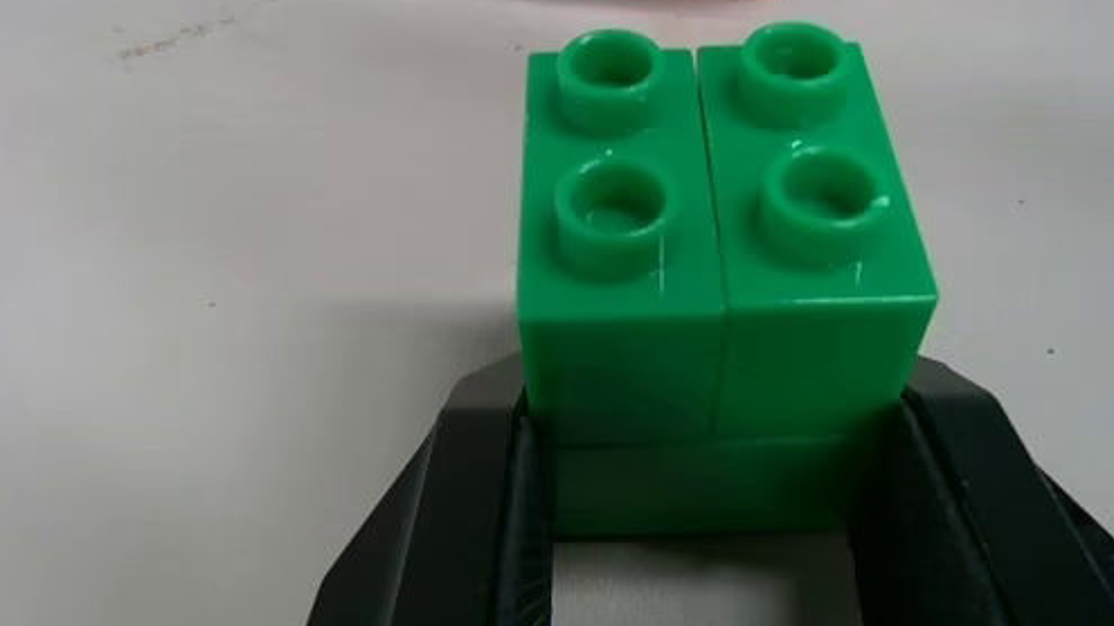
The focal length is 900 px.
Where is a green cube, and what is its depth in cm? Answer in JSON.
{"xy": [824, 260], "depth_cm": 7.2}
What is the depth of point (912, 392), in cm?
8.2
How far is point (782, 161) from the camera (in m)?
0.076
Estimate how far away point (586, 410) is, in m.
0.081
